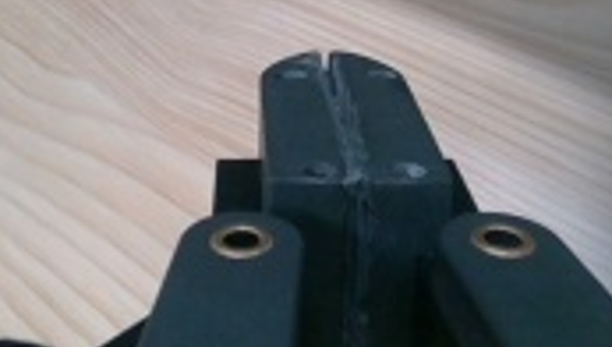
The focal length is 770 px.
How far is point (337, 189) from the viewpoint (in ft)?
0.26

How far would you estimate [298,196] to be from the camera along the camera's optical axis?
79mm

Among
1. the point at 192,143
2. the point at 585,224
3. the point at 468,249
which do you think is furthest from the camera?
the point at 192,143

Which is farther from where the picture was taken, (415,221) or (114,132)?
(114,132)

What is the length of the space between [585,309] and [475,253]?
11 mm

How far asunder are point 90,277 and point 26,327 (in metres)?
0.02

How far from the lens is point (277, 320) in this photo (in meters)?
0.06

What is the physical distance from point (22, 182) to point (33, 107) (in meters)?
0.02

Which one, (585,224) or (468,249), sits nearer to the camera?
(468,249)

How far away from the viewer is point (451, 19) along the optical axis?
197mm

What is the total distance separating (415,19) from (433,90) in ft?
0.07

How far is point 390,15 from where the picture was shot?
0.663 ft

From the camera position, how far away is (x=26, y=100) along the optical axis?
21.7cm

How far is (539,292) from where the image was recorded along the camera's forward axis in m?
0.07

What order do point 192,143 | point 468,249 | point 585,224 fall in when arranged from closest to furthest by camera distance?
point 468,249, point 585,224, point 192,143

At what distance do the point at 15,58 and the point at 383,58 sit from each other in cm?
11.2

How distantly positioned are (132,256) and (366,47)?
79 millimetres

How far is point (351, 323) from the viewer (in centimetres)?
8.4

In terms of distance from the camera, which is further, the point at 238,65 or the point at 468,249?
the point at 238,65

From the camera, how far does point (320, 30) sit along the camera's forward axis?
0.674 feet

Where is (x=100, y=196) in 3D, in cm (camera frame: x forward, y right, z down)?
(19.6, -5.2, 0.6)

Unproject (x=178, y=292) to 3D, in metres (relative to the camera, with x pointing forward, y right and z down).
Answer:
(0.066, -0.011, 0.010)

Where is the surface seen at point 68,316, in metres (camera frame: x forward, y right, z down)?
(0.182, -0.055, 0.033)
